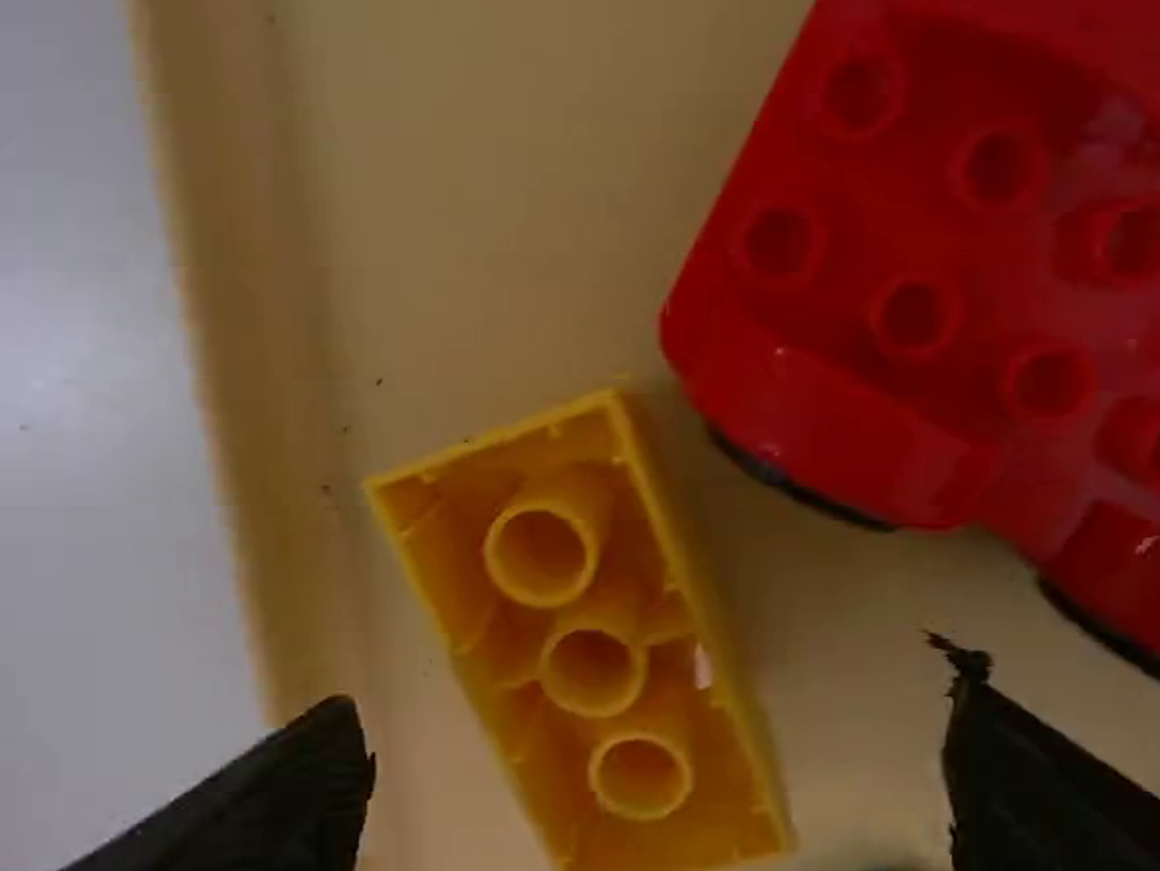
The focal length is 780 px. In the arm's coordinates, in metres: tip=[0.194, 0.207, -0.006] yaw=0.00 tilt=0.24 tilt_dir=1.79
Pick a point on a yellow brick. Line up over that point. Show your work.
Yellow brick: pixel (718, 711)
Where the gripper would land: (656, 716)
Offset right in the picture ≈ 0.008 m
Offset up in the picture ≈ -0.001 m
Picture right, in the arm's axes = (cos(yaw), sin(yaw)) = (cos(0.00), sin(0.00)) = (1.000, 0.000)
Picture up, in the arm's axes = (-sin(yaw), cos(yaw)) = (0.000, 1.000)
Move = offset right × picture right + offset up × picture up = 0.008 × (1.000, 0.000) + (-0.001) × (0.000, 1.000) = (0.008, -0.001) m
Goal = tip + move = (0.194, 0.207) + (0.008, -0.001) = (0.202, 0.206) m
Distance to move = √(0.008² + (-0.001)²) = 0.008 m
Lined up already (within 0.02 m)? 0.008 < 0.02, so yes
